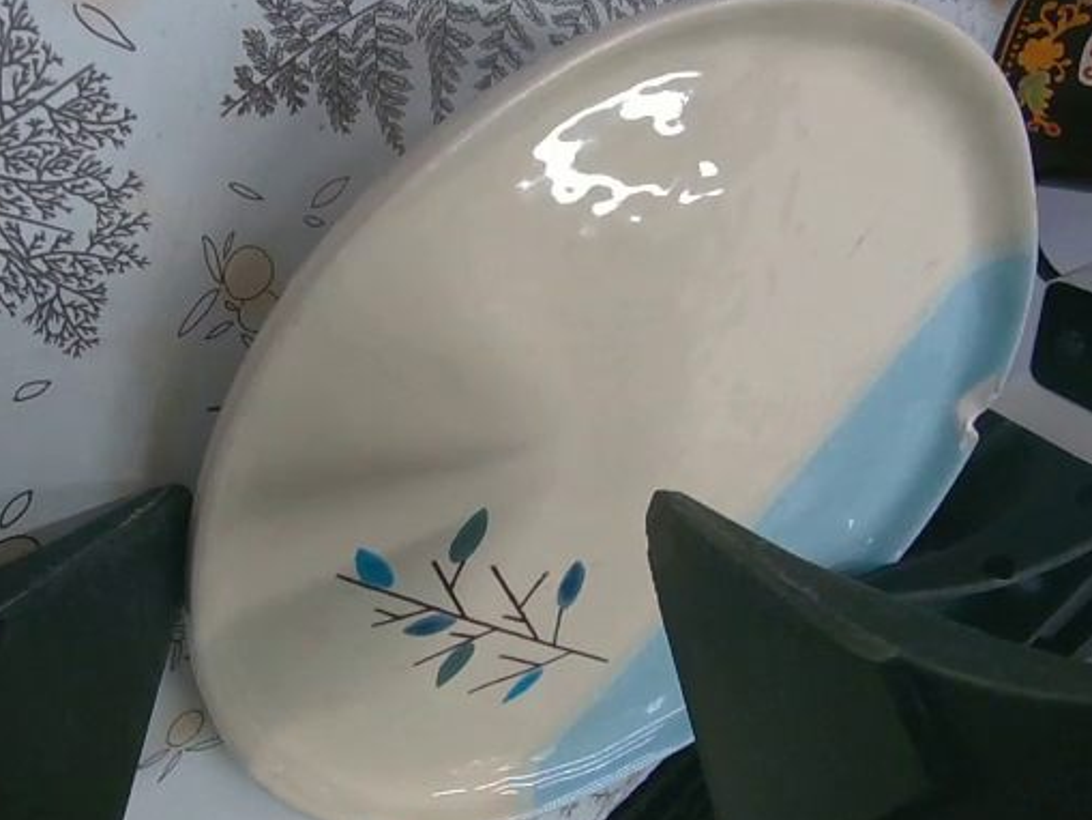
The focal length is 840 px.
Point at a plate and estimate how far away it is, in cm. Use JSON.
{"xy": [713, 260], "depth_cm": 16.4}
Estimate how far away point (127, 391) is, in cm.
13.8
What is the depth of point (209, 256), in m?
0.140
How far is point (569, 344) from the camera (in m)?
0.160
